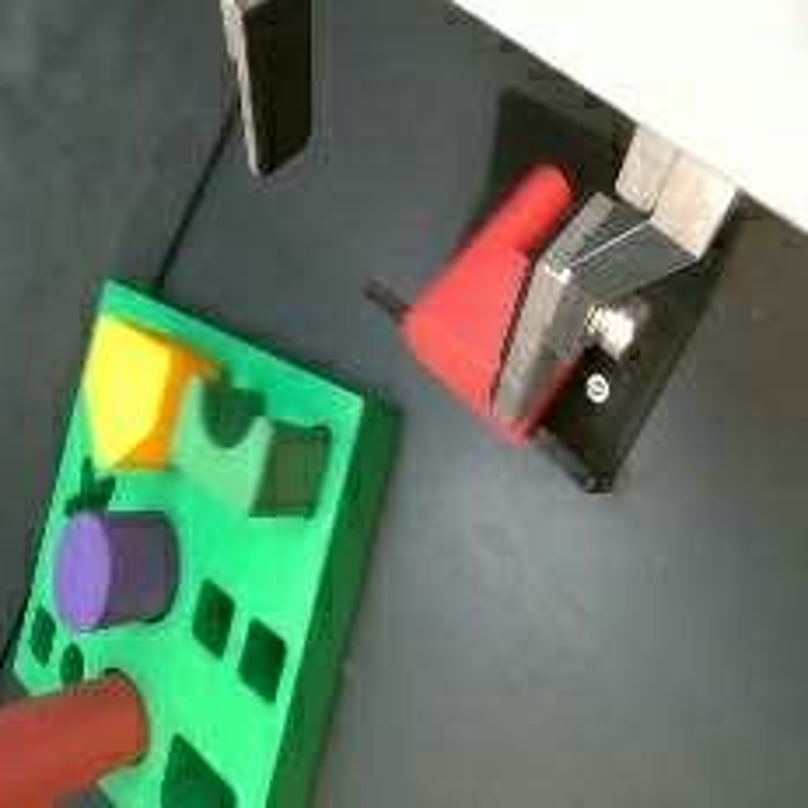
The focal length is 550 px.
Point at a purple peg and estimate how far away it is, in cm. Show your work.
Location: (113, 568)
Opposite edges: (57, 571), (176, 571)
Size in the image = 176 - 57 = 119 px
Physical size ~ 6.5 cm
Distance from the camera = focal length * physical size / size in the image = 550 * 6.5 / 119 = 30.0 cm
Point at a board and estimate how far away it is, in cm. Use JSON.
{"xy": [320, 631], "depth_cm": 29.7}
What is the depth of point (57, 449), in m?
0.451
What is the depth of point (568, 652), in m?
0.269
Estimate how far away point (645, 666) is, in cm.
25.2
